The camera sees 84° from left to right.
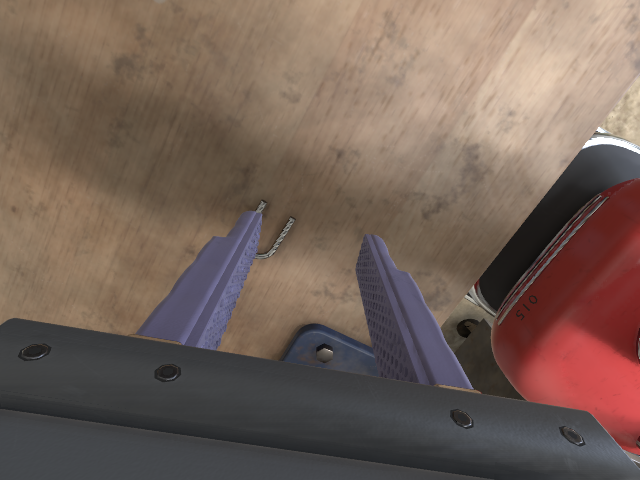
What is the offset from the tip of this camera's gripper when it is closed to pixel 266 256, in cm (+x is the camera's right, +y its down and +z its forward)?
(-4.2, 1.3, 10.9)

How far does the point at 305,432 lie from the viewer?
62 millimetres

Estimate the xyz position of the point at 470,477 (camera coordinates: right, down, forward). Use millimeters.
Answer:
(26, 40, 61)

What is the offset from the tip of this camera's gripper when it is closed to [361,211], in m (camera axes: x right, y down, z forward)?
(0.042, -0.026, 0.102)

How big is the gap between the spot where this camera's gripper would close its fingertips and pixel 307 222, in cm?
10.6

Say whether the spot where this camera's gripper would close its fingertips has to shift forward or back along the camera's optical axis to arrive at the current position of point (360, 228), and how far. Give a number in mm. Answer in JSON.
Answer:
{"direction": "forward", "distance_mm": 107}

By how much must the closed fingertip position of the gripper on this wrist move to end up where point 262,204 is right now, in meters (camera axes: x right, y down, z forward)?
(-0.042, -0.031, 0.092)

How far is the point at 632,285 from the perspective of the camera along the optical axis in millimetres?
394

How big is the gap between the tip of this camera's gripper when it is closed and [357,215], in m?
0.11

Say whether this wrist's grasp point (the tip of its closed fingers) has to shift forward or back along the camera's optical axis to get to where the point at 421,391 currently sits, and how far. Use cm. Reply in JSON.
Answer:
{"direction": "back", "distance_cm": 13.1}

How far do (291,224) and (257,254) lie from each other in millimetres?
42

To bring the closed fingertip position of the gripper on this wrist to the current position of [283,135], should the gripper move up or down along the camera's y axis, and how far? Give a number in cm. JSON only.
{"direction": "up", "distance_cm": 8.5}

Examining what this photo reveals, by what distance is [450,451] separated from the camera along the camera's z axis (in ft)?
0.21

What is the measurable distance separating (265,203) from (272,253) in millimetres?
46

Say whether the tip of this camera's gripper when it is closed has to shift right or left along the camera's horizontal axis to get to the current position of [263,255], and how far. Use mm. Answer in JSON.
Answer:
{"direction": "left", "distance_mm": 44}

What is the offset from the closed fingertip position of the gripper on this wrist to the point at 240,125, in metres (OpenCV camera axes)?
(-0.057, -0.092, 0.075)

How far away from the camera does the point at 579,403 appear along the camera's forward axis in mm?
452

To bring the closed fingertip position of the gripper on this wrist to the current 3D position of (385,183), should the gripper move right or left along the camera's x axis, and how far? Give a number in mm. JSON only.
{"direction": "right", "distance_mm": 61}

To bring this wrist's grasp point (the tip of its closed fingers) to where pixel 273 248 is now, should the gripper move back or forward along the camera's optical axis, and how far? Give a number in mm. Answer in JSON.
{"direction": "forward", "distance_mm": 107}
